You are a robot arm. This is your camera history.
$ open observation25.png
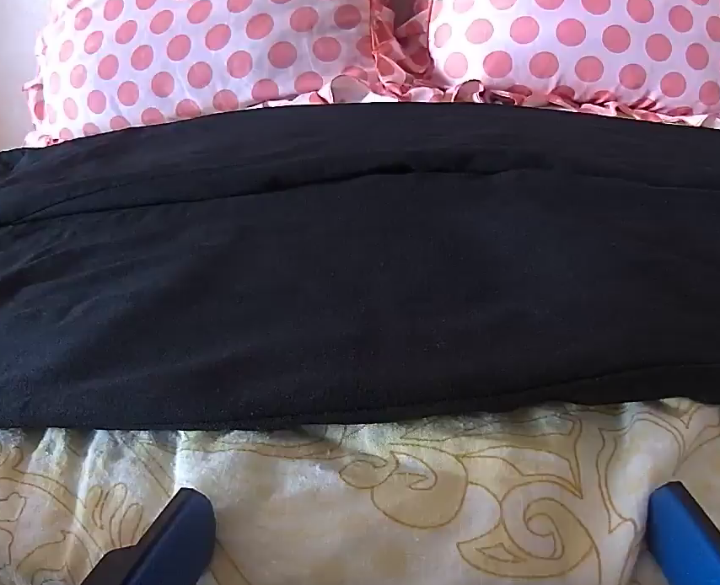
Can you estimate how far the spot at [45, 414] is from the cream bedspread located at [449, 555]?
~5.2 inches
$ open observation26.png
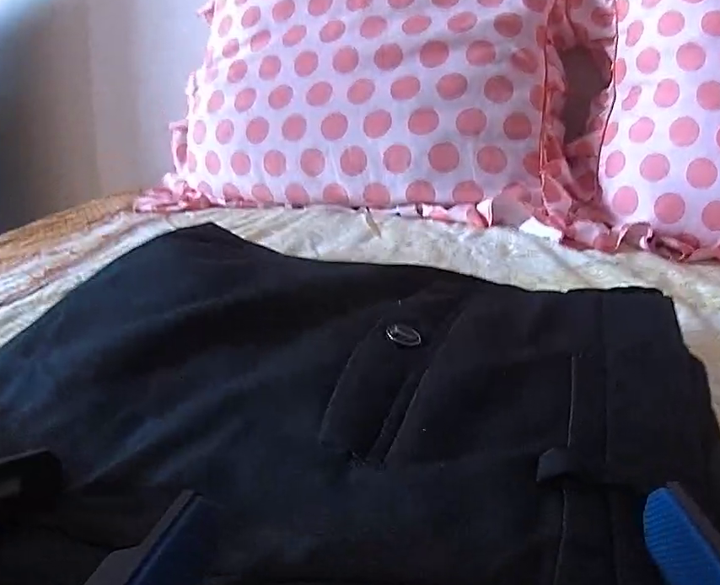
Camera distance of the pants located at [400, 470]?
5.3 inches.
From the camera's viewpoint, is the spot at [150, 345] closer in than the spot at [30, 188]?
yes
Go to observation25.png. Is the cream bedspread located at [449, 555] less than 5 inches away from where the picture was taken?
yes
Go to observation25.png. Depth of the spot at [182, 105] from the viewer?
Around 20.4 inches.
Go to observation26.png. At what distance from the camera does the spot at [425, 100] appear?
18.9 inches or so.
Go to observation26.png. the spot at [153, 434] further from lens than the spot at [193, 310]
no
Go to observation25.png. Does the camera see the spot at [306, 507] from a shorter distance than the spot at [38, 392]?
yes
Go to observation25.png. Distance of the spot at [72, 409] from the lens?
5.8 inches, roughly.
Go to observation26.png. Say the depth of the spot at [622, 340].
7.3 inches from the camera.
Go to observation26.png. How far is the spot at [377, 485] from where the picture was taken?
Close to 5.2 inches.
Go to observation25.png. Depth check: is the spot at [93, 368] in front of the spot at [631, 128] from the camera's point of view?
yes
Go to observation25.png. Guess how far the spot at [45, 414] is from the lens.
Close to 5.8 inches.
